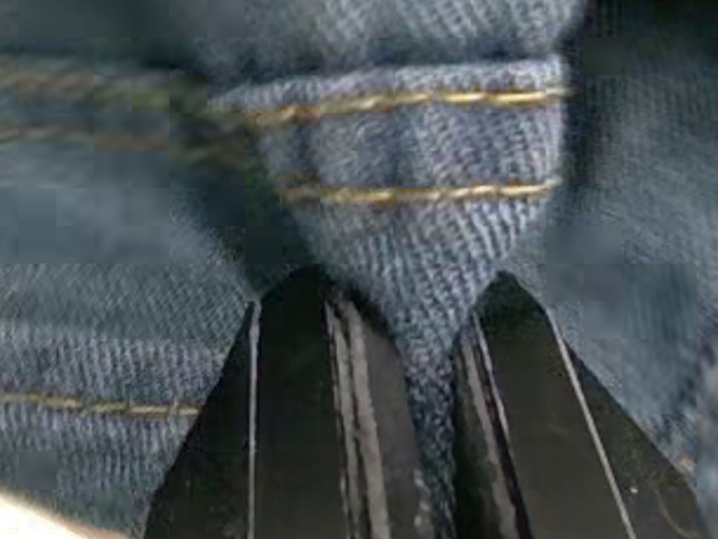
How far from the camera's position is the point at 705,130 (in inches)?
4.10

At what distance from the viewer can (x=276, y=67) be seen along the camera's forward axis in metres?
0.080

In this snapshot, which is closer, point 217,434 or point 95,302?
point 217,434

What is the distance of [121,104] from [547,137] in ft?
0.165

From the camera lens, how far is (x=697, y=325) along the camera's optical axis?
9.9 cm

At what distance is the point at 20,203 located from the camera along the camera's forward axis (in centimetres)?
10.5

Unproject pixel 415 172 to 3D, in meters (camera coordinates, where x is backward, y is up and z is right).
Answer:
(-0.074, 0.008, 0.004)

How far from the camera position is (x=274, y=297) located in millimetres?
77

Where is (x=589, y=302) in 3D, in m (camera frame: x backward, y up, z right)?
(-0.103, -0.003, 0.025)

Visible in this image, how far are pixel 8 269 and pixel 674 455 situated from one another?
0.248ft

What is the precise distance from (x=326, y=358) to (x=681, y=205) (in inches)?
2.03

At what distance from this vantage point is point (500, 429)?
68 millimetres

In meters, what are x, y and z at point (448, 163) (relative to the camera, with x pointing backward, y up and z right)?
(-0.074, 0.009, 0.007)

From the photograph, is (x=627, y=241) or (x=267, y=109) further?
(x=627, y=241)

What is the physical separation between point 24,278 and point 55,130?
17 mm

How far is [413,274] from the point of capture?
0.074m

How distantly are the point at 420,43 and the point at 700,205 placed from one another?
0.045 metres

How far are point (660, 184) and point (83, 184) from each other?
0.066 meters

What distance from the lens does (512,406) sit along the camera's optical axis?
6.8cm

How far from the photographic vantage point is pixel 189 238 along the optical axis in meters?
0.103

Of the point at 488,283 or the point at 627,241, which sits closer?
the point at 488,283
